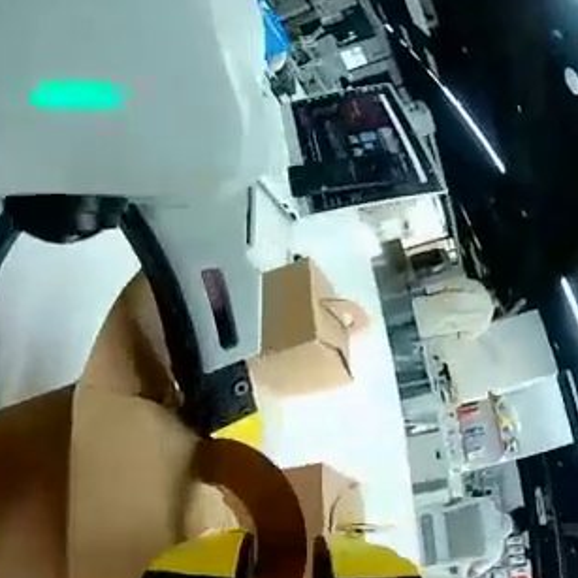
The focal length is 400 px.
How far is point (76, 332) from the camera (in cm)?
21.0
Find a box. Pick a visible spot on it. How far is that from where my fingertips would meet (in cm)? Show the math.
Where the fingertips would meet: pixel (317, 508), depth ~ 12.8 cm
Box: pixel (307, 326), depth ~ 34.0 cm
Ahead = object depth - fingertip depth = 34.0 - 12.8 = 21.2 cm
Right of the fingertips ~ 0.9 cm
Down from the fingertips ~ -7.4 cm
Distance = sqrt(ahead**2 + right**2 + down**2) = sqrt(21.2**2 + 0.9**2 + (-7.4)**2) = 22.5 cm
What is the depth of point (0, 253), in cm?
8.7
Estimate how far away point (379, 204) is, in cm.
58.1
